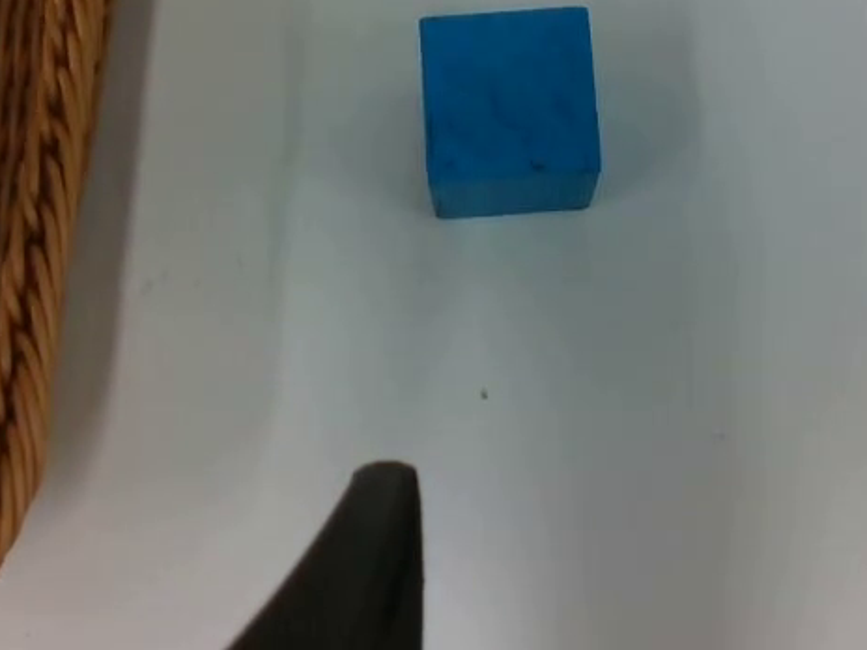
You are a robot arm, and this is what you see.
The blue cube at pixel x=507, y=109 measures 1.9 inches across.
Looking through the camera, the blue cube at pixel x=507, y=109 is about 12.6 inches away.
